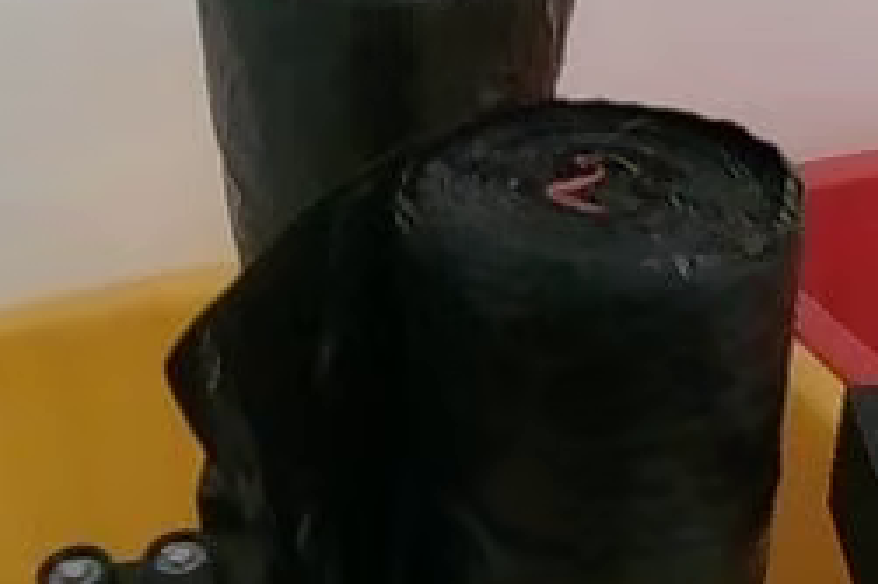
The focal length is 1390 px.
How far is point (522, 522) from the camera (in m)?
0.15
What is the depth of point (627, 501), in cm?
14.5
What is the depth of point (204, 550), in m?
0.13
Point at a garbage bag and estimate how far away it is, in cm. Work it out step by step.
Location: (487, 403)
Edge pixels: (204, 450), (782, 396)
Apparent span = √((782 − 204)² + (450 − 396)²) = 581 px
Physical span ≈ 6.1 cm
Depth = focal length × physical span / apparent span = 1390 × 6.1 / 581 = 14.6 cm
